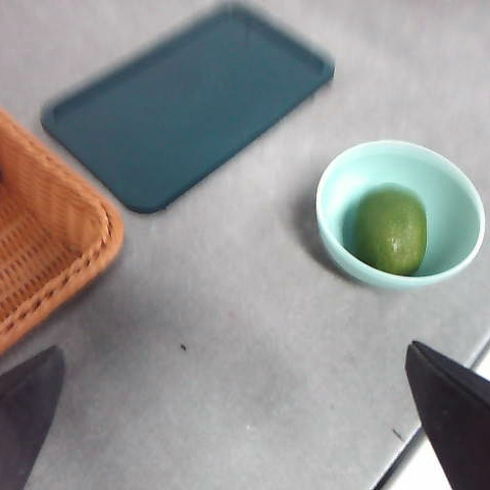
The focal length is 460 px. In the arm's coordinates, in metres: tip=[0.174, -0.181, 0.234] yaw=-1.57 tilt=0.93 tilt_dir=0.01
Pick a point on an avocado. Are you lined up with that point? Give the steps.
Avocado: at (393, 229)
Where the gripper would land if lowered straight down: (243, 470)
Error right in the image ≈ 0.113 m
Error up in the image ≈ 0.155 m
Image right, in the arm's axes = (cos(yaw), sin(yaw)) = (cos(-1.57), sin(-1.57)) = (0.001, -1.000)
Image up, in the arm's axes = (-sin(yaw), cos(yaw)) = (1.000, 0.001)
Move = error right · image right + error up · image up = 0.113 · (0.001, -1.000) + 0.155 · (1.000, 0.001) = (0.155, -0.113) m
New position = tip + move = (0.174, -0.181) + (0.155, -0.113) = (0.329, -0.294) m
Distance to move = √(0.155² + (-0.113)²) = 0.192 m
Lined up (within 0.02 m)? 0.192 ≥ 0.02, so no
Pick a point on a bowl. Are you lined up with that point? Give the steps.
Bowl: at (341, 184)
Where the gripper would land if lowered straight down: (243, 470)
Error right in the image ≈ 0.088 m
Error up in the image ≈ 0.223 m
Image right, in the arm's axes = (cos(yaw), sin(yaw)) = (cos(-1.57), sin(-1.57)) = (0.001, -1.000)
Image up, in the arm's axes = (-sin(yaw), cos(yaw)) = (1.000, 0.001)
Move = error right · image right + error up · image up = 0.088 · (0.001, -1.000) + 0.223 · (1.000, 0.001) = (0.223, -0.088) m
New position = tip + move = (0.174, -0.181) + (0.223, -0.088) = (0.397, -0.269) m
Distance to move = √(0.223² + (-0.088)²) = 0.240 m
Lined up (within 0.02 m)? 0.240 ≥ 0.02, so no
